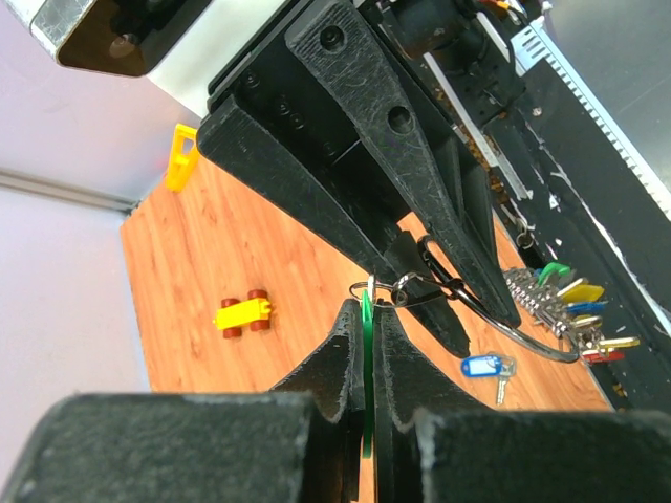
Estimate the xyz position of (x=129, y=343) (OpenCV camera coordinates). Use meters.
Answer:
(-0.397, 0.178, 0.909)

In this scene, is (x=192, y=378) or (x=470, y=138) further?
(x=192, y=378)

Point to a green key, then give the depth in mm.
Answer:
(368, 362), 97 mm

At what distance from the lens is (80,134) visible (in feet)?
2.869

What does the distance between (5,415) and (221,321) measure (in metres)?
0.338

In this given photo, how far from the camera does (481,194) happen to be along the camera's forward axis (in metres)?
0.184

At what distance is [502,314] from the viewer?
149mm

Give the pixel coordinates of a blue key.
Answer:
(482,368)

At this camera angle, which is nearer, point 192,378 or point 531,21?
point 531,21

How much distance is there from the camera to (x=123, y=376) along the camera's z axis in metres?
0.863

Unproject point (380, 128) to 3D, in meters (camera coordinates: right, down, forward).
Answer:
(0.015, -0.040, 0.146)

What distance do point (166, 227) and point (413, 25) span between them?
65.1 centimetres

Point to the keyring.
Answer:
[540,351]

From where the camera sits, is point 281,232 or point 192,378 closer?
point 281,232

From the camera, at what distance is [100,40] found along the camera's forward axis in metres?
0.132

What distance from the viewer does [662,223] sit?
401mm

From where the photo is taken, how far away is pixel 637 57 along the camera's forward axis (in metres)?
0.436

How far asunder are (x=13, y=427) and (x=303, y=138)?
30.32 inches

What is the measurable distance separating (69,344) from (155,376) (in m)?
0.154

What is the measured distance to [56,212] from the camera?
0.950 m
